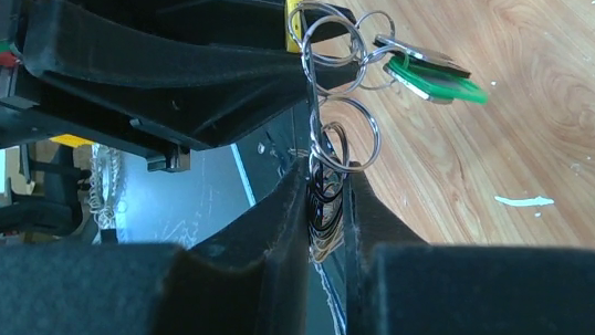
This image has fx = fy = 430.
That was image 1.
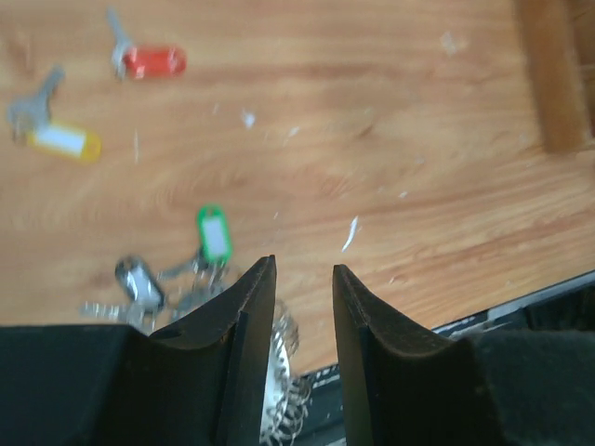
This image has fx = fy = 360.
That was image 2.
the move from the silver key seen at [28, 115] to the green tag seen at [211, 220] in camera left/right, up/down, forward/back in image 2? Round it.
right by 5 inches; down by 3 inches; forward by 1 inch
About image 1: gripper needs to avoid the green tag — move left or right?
left
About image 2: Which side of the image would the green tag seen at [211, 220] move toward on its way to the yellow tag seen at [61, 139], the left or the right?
left
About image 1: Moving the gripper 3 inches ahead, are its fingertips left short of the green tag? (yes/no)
no
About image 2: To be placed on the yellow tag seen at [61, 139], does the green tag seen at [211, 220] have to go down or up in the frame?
up
